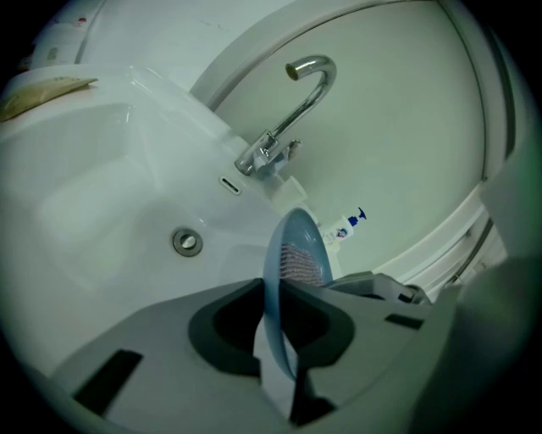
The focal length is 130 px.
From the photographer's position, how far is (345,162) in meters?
0.435

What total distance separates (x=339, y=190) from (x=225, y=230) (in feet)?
1.466

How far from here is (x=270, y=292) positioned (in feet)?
0.312

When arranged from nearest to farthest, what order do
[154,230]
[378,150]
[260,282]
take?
[260,282]
[154,230]
[378,150]

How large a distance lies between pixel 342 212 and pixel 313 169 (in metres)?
0.197

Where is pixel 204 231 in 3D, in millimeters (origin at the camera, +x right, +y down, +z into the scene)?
(-153, 35, 278)

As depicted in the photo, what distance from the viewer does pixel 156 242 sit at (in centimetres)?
19.6

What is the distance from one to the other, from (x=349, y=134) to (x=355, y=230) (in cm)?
35.5

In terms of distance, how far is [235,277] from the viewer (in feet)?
0.891

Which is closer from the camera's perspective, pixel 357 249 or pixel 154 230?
pixel 154 230

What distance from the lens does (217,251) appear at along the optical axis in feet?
0.908

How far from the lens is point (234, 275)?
10.69 inches

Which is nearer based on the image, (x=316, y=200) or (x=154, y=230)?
(x=154, y=230)

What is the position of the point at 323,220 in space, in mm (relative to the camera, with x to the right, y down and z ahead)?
(189, 14, 430)

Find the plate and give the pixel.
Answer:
[292, 246]

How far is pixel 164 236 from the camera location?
212 millimetres

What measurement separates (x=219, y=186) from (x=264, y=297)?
23.0 centimetres

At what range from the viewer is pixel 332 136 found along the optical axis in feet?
1.308
